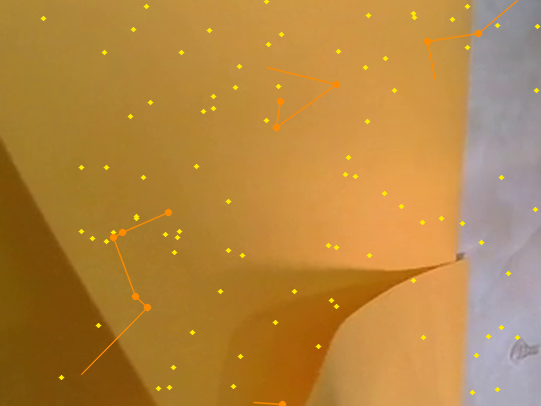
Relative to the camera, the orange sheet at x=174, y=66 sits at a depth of 8.4cm.
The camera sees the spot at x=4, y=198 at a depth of 7.4cm.
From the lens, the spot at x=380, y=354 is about 11.9cm away.
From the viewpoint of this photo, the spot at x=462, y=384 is 14.3cm away.
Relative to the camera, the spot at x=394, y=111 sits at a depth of 11.1cm.
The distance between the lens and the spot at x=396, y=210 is 11.6cm.
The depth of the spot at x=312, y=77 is 9.9cm.
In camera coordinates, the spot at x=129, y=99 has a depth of 8.1cm.
